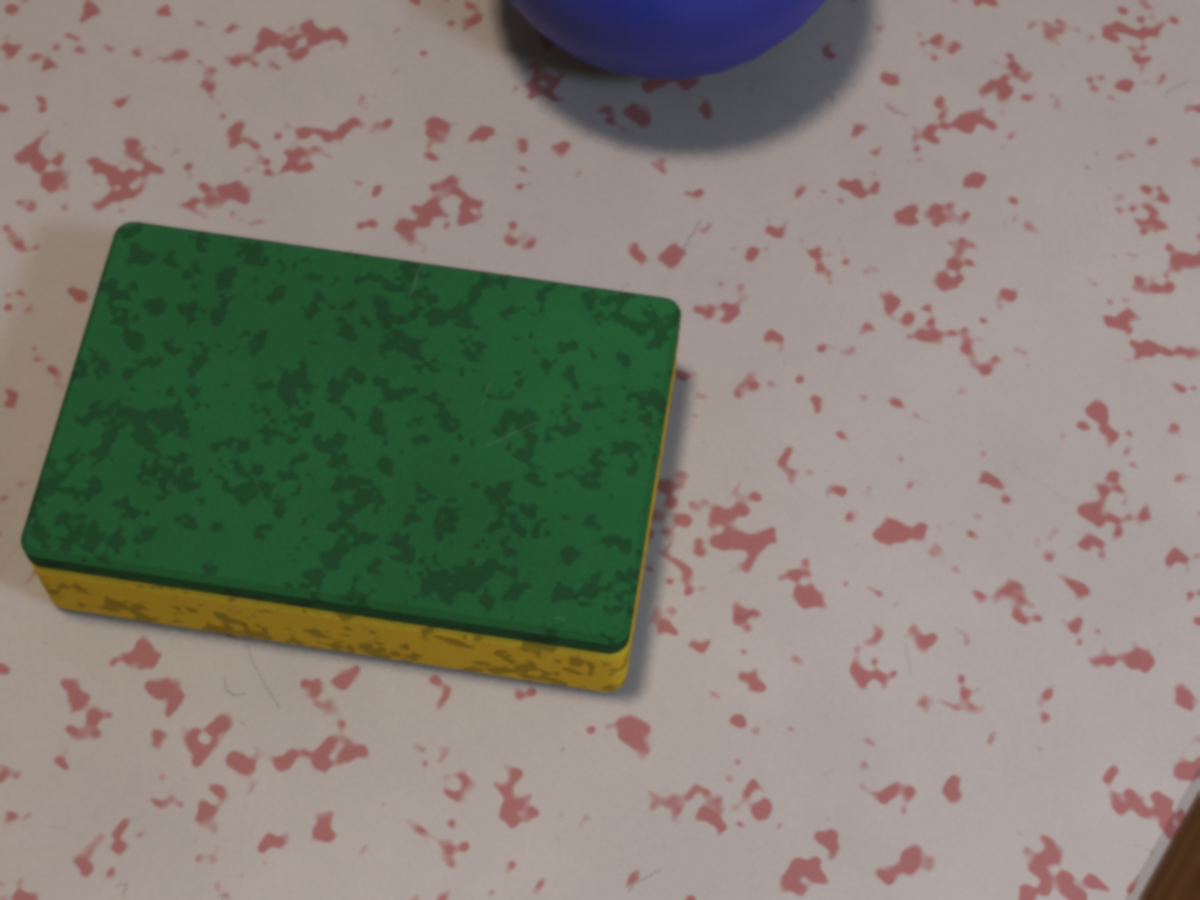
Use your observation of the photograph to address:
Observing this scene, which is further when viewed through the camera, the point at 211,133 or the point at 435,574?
the point at 211,133

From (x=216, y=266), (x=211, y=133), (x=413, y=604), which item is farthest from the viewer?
(x=211, y=133)

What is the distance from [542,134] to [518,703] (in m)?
0.114

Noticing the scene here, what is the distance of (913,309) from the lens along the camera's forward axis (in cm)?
38.7

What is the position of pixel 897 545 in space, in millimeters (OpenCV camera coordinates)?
(51, 16, 365)

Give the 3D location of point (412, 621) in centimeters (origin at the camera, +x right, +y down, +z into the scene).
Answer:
(-3.0, 2.7, 33.6)

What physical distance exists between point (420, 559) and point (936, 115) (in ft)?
0.464

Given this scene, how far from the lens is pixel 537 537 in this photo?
338 mm

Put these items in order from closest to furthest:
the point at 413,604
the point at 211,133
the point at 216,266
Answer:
the point at 413,604 < the point at 216,266 < the point at 211,133

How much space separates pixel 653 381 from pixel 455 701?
2.44 inches

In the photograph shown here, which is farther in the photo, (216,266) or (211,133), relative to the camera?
(211,133)

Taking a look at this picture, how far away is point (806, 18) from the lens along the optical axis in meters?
0.383

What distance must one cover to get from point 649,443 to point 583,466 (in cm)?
1.2

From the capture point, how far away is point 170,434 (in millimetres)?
346

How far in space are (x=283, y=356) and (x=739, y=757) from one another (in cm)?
10.0

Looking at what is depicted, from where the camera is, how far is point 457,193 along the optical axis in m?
0.396

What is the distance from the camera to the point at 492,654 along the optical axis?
0.343 m

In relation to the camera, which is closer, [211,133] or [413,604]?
[413,604]

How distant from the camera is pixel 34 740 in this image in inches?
13.67

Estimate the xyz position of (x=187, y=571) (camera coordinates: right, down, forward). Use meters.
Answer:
(-0.065, 0.019, 0.335)

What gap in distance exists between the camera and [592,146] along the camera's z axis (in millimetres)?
402

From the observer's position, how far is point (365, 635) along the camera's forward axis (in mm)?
345

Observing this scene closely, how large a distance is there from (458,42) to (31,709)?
0.497 feet
